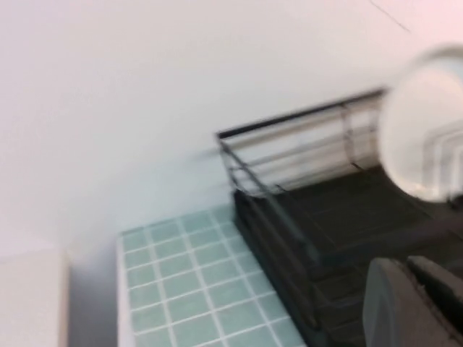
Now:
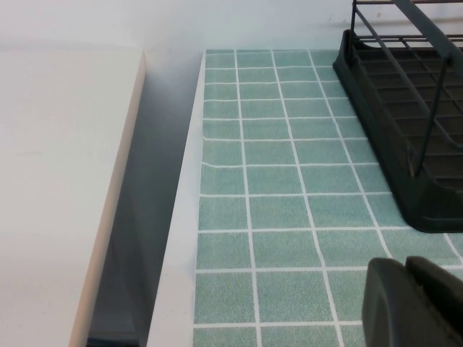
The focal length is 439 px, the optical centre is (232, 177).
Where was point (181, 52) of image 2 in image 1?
[97, 240]
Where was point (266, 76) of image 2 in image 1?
[178, 246]
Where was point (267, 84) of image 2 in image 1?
[181, 255]
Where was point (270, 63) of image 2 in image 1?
[178, 232]
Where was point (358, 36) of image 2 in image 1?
[244, 192]
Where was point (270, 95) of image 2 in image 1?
[186, 267]
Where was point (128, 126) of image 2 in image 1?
[60, 336]
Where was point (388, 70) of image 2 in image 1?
[277, 217]
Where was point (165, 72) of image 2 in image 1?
[86, 260]
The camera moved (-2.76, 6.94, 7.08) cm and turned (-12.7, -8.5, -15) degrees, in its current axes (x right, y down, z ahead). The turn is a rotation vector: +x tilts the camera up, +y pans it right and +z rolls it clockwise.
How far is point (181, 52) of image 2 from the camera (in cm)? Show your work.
Match in image 1: (97, 240)
Lens distortion: small
Corrected for the turn = (97, 240) rotated by (12.7, 8.5, 15) degrees = (166, 115)
Parallax in y = 115 - 52 = 63 px
Pixels from centre = 115 - 177 = -62 px
Depth = (focal length * move down - pixels from centre * move ahead) / parallax = (439 * 6.94 - (-62) * 7.08) / 63 = (3046.66 - (-438.96)) / 63 = 3485.62 / 63 = 55.3 cm
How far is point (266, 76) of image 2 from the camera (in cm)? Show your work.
Match in image 1: (178, 246)
Lens distortion: small
Corrected for the turn = (178, 246) rotated by (12.7, 8.5, 15) degrees = (240, 141)
Parallax in y = 141 - 76 = 65 px
Pixels from centre = 141 - 177 = -36 px
Depth = (focal length * move down - pixels from centre * move ahead) / parallax = (439 * 6.94 - (-36) * 7.08) / 65 = (3046.66 - (-254.88)) / 65 = 3301.54 / 65 = 50.8 cm
